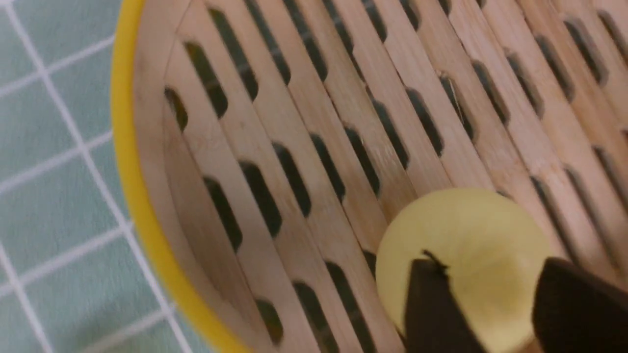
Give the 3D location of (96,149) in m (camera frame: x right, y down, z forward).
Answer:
(-0.096, -0.014, 0.196)

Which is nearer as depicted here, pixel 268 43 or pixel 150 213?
pixel 150 213

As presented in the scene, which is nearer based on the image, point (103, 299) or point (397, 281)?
point (397, 281)

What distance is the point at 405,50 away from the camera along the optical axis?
0.18 m

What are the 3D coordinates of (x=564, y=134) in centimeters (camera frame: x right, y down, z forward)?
(10.0, -1.9, 17.9)

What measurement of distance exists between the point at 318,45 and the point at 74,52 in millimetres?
112

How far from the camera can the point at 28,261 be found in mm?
187

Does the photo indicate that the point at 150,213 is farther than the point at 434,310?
Yes

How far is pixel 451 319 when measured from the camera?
88 mm

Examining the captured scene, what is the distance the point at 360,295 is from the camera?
0.16m

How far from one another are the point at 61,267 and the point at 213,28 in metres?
0.12

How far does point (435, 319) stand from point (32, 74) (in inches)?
7.93

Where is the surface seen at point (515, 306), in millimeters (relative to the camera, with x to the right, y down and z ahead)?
(63, 39, 140)

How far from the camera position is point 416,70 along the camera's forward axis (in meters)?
0.18

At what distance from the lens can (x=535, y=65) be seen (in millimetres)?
183

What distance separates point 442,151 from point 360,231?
46mm

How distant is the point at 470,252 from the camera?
140mm

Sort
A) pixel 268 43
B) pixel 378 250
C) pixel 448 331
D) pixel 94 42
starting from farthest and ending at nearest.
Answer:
1. pixel 94 42
2. pixel 268 43
3. pixel 378 250
4. pixel 448 331

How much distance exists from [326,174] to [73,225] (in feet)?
0.36

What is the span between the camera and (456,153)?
6.93 inches

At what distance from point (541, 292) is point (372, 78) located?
10.4 centimetres

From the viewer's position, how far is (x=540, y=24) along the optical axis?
185 mm

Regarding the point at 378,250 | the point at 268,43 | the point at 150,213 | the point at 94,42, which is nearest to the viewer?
the point at 150,213
